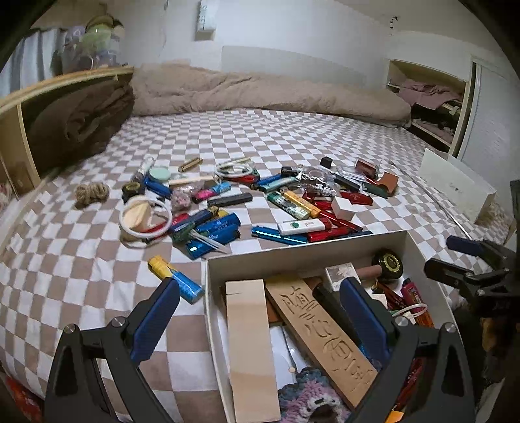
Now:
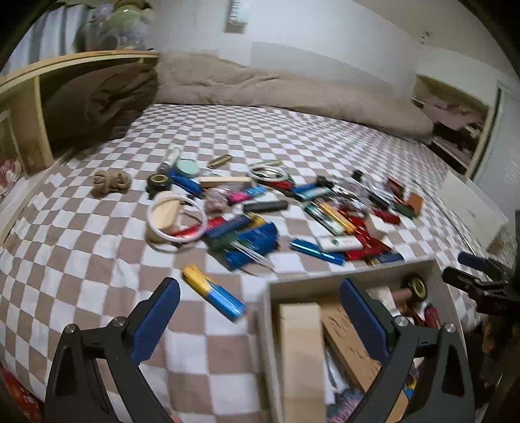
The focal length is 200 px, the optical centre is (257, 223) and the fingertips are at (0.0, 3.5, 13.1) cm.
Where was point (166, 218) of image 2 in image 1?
[136, 219]
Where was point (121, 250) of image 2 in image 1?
[99, 250]
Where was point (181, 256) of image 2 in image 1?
[149, 250]
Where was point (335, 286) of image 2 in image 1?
[289, 265]
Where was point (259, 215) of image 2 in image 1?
[221, 208]
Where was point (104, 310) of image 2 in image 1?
[85, 301]
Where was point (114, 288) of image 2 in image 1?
[93, 282]
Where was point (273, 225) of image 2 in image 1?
[234, 215]
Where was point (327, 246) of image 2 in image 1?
[287, 230]
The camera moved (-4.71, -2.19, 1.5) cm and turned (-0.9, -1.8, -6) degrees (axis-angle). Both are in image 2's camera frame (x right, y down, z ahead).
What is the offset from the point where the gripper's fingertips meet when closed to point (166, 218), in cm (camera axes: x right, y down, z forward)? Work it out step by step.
In image 1: (136, 219)
Lens distortion: too large to triangulate
Depth by eye ≈ 24.1 cm
Right of the camera ≈ -11.9 cm
Down from the camera ≈ -0.6 cm
Offset = (right, down, depth) - fingertips = (-11.9, -0.6, 24.1) - (0.0, 3.5, 13.1) = (-11.9, -4.1, 11.0) cm
Between the fingers? no
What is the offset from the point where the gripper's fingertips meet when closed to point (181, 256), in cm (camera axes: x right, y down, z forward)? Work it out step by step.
In image 1: (149, 250)
Lens distortion: too large to triangulate
Depth by eye ≈ 22.7 cm
Right of the camera ≈ -9.2 cm
Down from the camera ≈ 4.0 cm
Offset = (right, down, depth) - fingertips = (-9.2, 4.0, 22.7) - (0.0, 3.5, 13.1) = (-9.2, 0.5, 9.6) cm
Between the fingers? no
